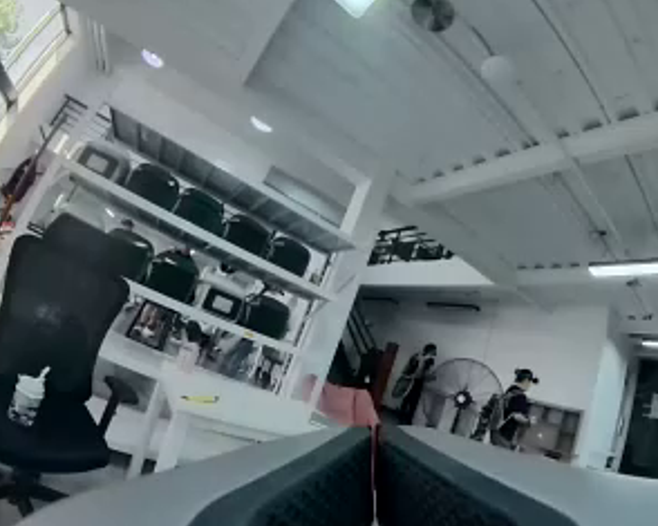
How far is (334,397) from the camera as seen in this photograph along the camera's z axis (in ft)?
9.60

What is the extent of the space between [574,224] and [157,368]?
383.2cm

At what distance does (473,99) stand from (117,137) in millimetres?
2643

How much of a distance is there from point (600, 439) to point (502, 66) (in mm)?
5873

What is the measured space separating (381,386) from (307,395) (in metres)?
3.52

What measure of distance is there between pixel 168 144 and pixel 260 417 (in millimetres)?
1795

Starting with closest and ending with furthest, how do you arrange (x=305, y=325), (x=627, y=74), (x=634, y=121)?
(x=627, y=74), (x=634, y=121), (x=305, y=325)

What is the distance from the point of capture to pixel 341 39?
7.056 feet

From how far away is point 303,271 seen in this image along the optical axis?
8.207 feet

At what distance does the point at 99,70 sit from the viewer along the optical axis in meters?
6.60

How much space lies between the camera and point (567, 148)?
6.338 feet

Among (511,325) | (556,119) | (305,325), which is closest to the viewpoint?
(556,119)

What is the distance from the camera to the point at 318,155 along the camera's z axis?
3.18 metres

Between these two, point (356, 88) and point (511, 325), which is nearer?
point (356, 88)

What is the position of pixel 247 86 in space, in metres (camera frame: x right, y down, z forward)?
(-0.738, -1.535, 2.767)

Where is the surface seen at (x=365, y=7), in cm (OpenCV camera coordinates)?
(15.3, -128.0, 145.7)

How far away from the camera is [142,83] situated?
6122 mm

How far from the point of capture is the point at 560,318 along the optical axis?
15.428ft

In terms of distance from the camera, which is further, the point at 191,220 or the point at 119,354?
the point at 191,220

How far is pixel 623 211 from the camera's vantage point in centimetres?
241.4

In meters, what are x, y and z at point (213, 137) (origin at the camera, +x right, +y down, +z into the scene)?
(-2.370, -2.526, 6.599)

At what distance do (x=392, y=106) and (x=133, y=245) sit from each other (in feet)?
7.10

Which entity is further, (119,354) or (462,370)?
(462,370)
